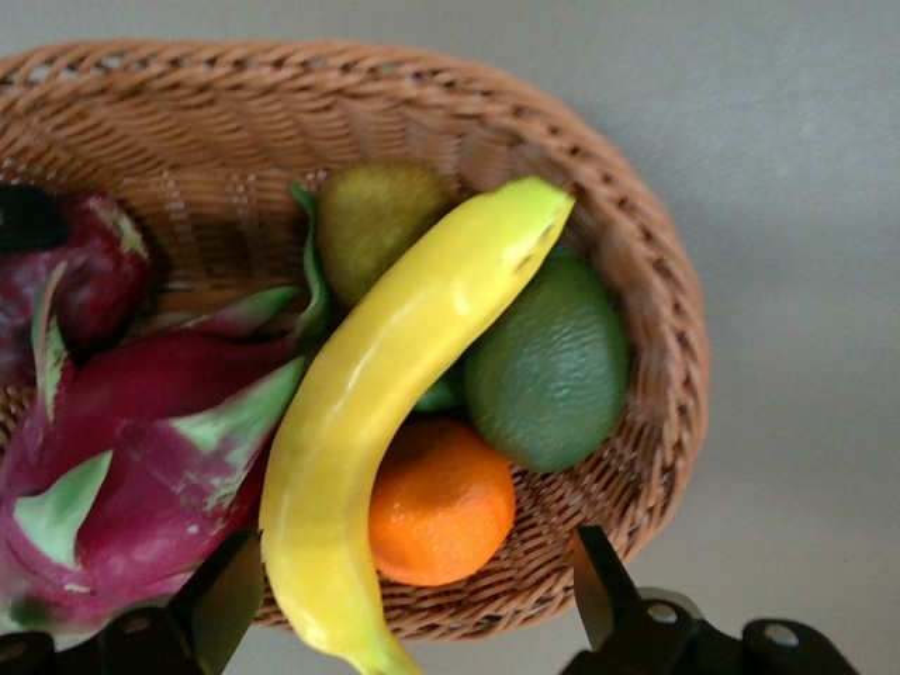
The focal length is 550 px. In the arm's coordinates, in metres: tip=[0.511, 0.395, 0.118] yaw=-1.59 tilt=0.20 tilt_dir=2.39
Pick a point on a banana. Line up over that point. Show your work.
Banana: at (387, 422)
Where the gripper would land: (446, 443)
Gap right in the image ≈ -0.017 m
Gap up in the image ≈ 0.022 m
Image right, in the arm's axes = (cos(yaw), sin(yaw)) = (cos(-1.59), sin(-1.59)) = (-0.019, -1.000)
Image up, in the arm's axes = (-sin(yaw), cos(yaw)) = (1.000, -0.019)
Move = gap right × image right + gap up × image up = -0.017 × (-0.019, -1.000) + 0.022 × (1.000, -0.019) = (0.022, 0.017) m
New position = tip + move = (0.511, 0.395) + (0.022, 0.017) = (0.533, 0.412) m
Length of the move = √(0.022² + 0.017²) = 0.028 m
Already lined up (within 0.02 m)? 0.028 ≥ 0.02, so no
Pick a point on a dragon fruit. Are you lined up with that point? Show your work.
Dragon fruit: at (141, 452)
Where the gripper would land: (446, 443)
Gap right in the image ≈ -0.105 m
Gap up in the image ≈ 0.012 m
Image right, in the arm's axes = (cos(yaw), sin(yaw)) = (cos(-1.59), sin(-1.59)) = (-0.019, -1.000)
Image up, in the arm's axes = (-sin(yaw), cos(yaw)) = (1.000, -0.019)
Move = gap right × image right + gap up × image up = -0.105 × (-0.019, -1.000) + 0.012 × (1.000, -0.019) = (0.014, 0.105) m
New position = tip + move = (0.511, 0.395) + (0.014, 0.105) = (0.525, 0.500) m
Length of the move = √(0.014² + 0.105²) = 0.106 m
Lined up (within 0.02 m)? 0.106 ≥ 0.02, so no
